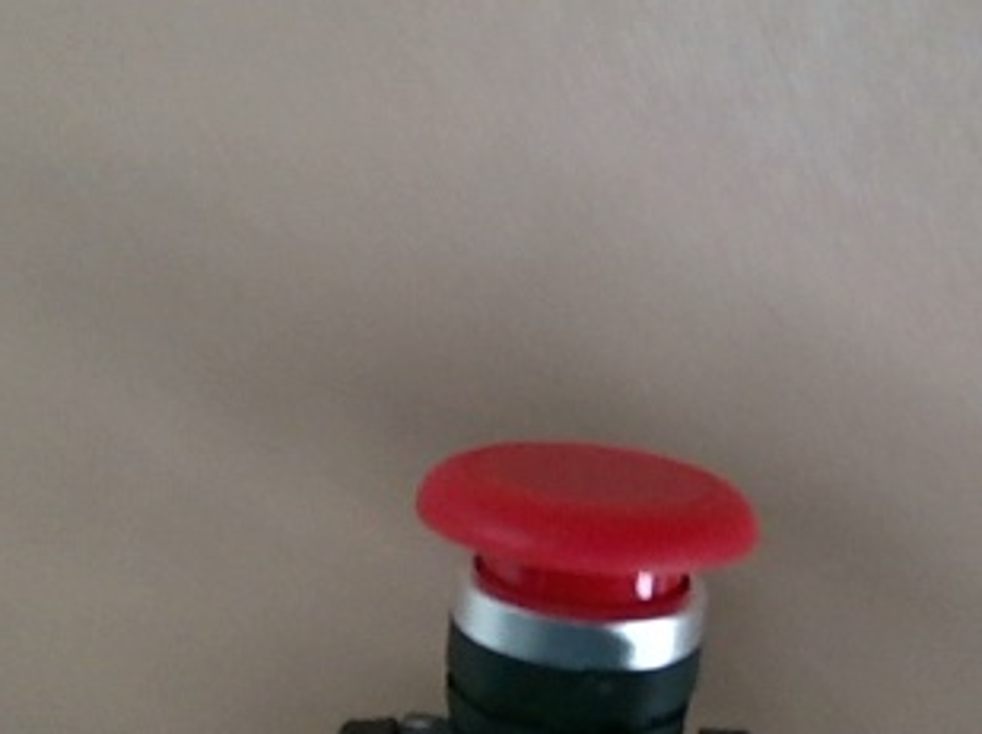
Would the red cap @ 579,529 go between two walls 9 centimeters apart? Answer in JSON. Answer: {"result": true}
